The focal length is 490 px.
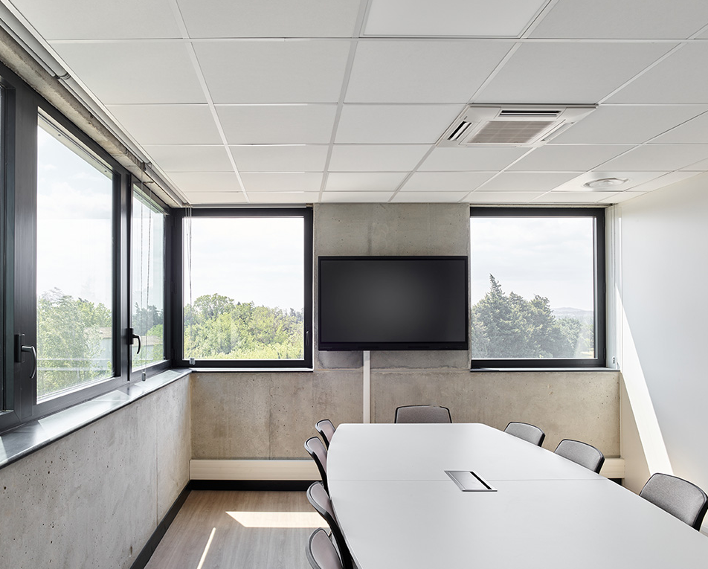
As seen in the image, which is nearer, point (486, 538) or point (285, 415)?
point (486, 538)

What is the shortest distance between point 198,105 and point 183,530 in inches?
126

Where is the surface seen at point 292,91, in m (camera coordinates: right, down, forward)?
(-0.31, -0.97, 2.48)

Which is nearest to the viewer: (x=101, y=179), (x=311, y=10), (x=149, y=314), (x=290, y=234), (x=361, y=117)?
(x=311, y=10)

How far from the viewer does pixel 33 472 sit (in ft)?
6.24

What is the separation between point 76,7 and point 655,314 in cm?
489

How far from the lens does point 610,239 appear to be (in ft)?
17.5

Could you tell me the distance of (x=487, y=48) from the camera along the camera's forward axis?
2.10 metres

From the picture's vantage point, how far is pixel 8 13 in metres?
1.86

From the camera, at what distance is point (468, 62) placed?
2220 millimetres

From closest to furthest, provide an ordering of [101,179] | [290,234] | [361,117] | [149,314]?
[361,117] < [101,179] < [149,314] < [290,234]

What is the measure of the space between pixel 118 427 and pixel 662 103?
11.6ft

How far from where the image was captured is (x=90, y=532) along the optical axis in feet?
7.92

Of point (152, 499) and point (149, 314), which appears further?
point (149, 314)

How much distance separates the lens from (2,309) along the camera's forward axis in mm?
2125

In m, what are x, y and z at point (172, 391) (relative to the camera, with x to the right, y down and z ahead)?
(-1.56, 0.92, 4.13)

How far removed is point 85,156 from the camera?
3.10m

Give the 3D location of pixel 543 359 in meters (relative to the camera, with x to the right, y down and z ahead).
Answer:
(2.02, 0.81, 5.36)

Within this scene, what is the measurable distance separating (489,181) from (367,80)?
2.18 meters

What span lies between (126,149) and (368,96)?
1.82m

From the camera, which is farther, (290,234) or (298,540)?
(290,234)

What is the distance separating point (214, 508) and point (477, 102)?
392cm

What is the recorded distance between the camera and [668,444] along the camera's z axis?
14.5 ft
